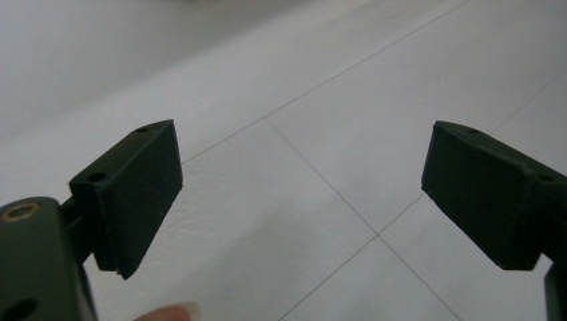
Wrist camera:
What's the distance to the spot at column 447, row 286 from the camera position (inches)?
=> The camera is 4.9 in from the spot at column 447, row 286.
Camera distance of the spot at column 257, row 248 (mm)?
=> Roughly 134 mm.
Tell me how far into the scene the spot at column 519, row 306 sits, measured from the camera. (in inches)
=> Maybe 4.7 in.
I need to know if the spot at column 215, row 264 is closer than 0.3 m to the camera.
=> yes
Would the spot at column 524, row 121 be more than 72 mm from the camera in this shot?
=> yes
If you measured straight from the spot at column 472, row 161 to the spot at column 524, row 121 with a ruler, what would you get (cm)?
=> My estimate is 15.3 cm.
